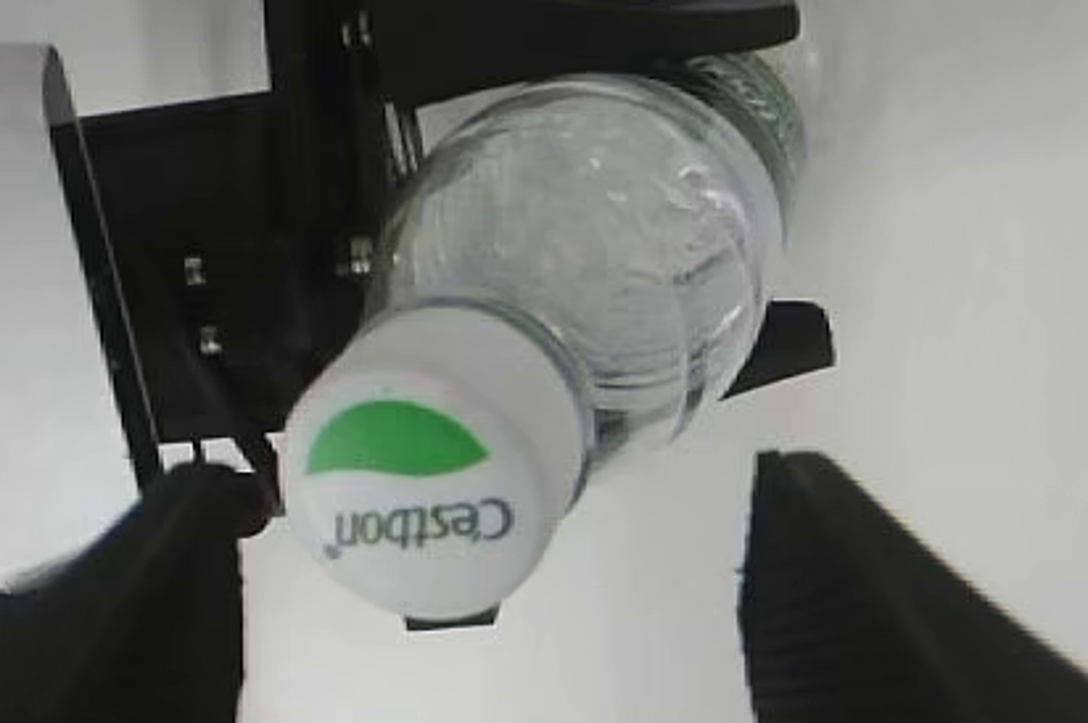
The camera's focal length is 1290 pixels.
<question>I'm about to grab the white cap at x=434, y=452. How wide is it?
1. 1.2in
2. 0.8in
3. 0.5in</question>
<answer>1</answer>
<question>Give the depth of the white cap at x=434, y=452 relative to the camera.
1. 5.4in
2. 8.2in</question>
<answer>1</answer>
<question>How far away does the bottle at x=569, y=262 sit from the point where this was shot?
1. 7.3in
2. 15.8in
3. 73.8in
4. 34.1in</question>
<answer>1</answer>
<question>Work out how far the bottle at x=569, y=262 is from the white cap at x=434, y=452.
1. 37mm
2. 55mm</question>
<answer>2</answer>
